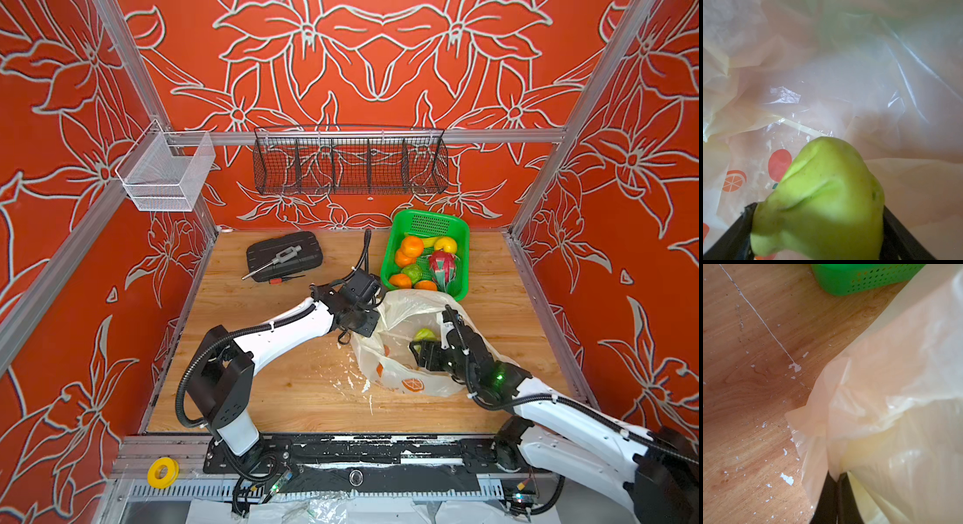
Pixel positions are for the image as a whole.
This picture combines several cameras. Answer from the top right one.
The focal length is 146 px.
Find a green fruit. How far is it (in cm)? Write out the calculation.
Location: (822, 179)
Edges: (768, 196), (884, 200)
Size in pixels = sqrt((884 - 768)^2 + (200 - 196)^2) = 116 px
Actual size ≈ 6.3 cm
Distance = focal length * actual size / size in pixels = 146 * 6.3 / 116 = 7.9 cm
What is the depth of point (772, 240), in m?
0.070
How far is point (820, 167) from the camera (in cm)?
7.6
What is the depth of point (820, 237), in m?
0.067
